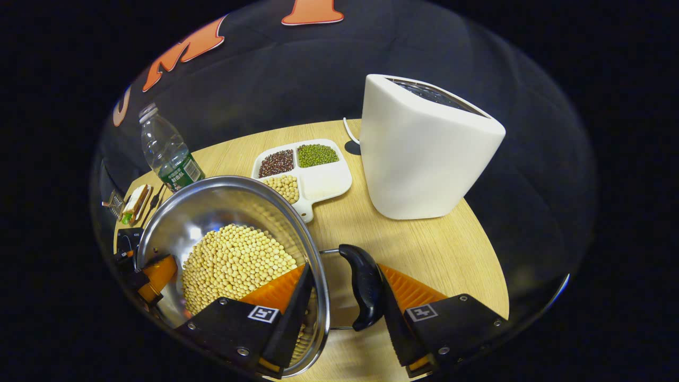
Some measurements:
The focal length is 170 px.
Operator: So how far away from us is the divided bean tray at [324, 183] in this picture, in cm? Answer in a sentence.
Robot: Relative to the camera, the divided bean tray at [324, 183] sits at a depth of 20.9 centimeters.
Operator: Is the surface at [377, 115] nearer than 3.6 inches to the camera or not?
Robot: No.
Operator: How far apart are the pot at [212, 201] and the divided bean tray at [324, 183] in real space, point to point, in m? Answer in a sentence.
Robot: The Euclidean distance from the pot at [212, 201] to the divided bean tray at [324, 183] measures 0.140 meters.
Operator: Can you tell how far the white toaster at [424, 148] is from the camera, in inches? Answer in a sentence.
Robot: From where the picture was taken, the white toaster at [424, 148] is about 4.1 inches away.
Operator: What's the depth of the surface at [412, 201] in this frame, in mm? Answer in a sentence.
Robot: The range from the camera to the surface at [412, 201] is 146 millimeters.
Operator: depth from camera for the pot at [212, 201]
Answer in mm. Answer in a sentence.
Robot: Measured from the camera, the pot at [212, 201] is 154 millimeters away.
